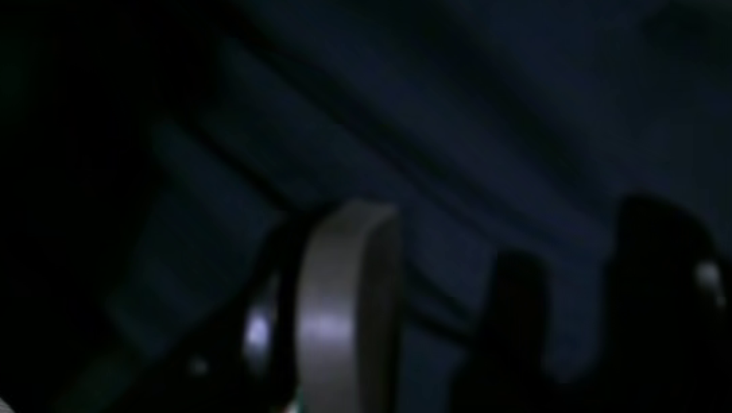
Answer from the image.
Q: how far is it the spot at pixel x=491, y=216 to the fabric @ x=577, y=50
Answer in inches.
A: About 2.8 inches
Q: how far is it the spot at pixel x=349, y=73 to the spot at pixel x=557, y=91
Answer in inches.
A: About 3.0 inches
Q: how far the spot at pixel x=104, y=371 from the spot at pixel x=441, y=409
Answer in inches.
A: About 4.8 inches
